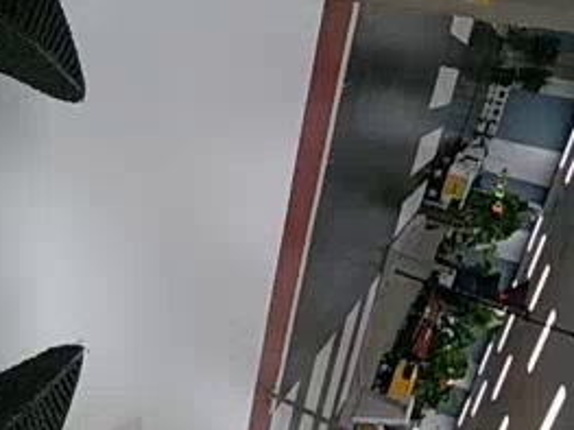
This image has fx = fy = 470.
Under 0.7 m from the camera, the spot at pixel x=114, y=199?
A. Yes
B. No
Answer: A.
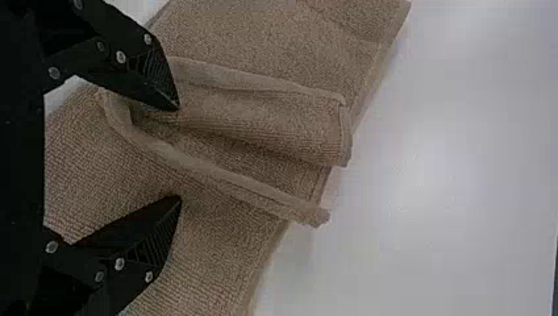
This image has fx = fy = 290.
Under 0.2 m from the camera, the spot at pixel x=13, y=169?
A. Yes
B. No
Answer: A.
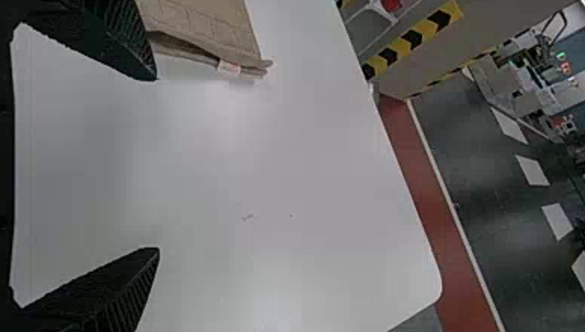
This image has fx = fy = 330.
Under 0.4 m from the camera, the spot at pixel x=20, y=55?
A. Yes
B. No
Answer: A.
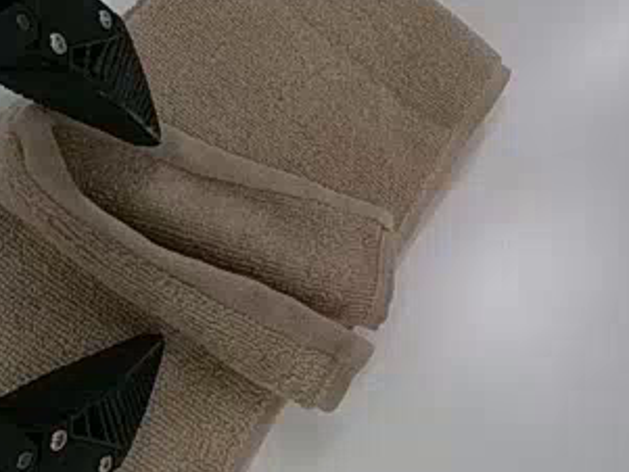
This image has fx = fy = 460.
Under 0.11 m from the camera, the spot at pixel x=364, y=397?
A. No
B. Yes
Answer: A.
